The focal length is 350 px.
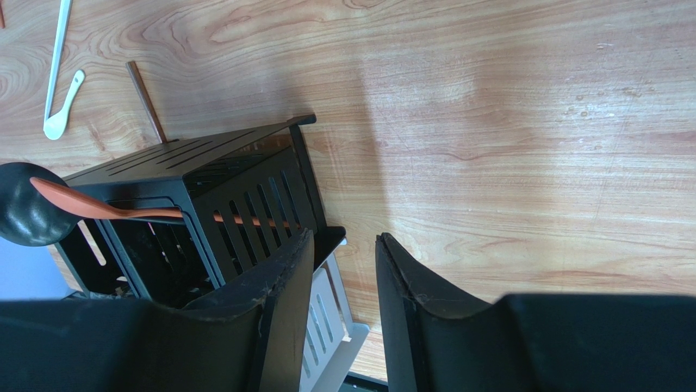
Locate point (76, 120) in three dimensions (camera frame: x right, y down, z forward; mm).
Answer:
(-330, -91, 428)

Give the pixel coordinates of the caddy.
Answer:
[204, 176]

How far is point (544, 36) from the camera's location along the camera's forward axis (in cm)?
19.0

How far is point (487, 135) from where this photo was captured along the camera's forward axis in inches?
8.87

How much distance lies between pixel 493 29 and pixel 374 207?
0.15m

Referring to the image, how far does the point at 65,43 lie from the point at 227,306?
0.45m

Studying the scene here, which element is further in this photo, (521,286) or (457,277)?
(457,277)

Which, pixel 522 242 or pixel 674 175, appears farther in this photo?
pixel 522 242

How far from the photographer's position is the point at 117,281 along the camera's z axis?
0.972 feet

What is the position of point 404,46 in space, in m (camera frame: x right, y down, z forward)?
(0.039, -0.096, 0.225)

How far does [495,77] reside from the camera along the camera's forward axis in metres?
0.21

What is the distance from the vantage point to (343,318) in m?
0.34

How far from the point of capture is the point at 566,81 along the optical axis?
7.66 inches

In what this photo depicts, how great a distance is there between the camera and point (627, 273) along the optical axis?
0.22m

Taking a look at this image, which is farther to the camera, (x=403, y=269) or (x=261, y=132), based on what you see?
(x=261, y=132)

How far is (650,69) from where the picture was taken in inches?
6.98

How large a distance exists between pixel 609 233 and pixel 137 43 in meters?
0.41

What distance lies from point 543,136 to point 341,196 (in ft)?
0.51
